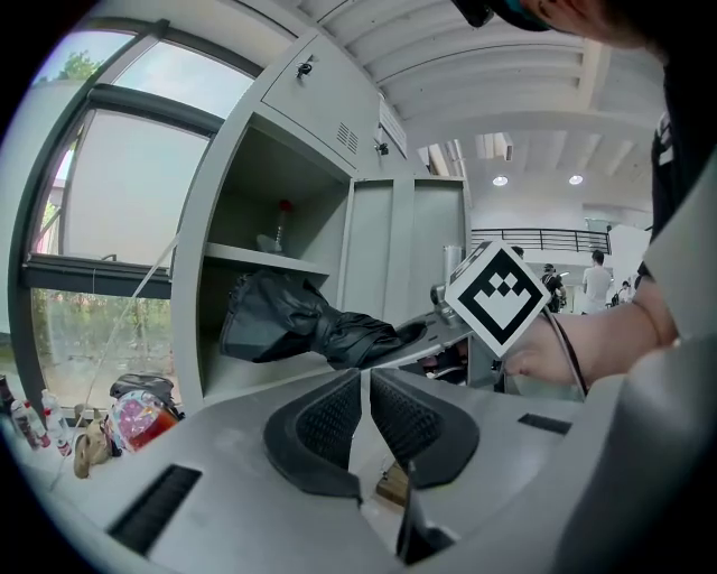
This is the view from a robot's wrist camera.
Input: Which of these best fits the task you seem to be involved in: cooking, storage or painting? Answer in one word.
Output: Storage
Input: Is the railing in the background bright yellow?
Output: No, the railing in the background is black.
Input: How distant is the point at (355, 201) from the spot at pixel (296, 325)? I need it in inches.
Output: 12.3in
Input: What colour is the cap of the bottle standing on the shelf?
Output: Red
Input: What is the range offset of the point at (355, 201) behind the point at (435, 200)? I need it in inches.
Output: 1.9in
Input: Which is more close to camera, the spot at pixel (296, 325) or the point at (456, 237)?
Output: the spot at pixel (296, 325)
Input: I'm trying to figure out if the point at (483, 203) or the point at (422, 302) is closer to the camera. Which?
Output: the point at (422, 302)
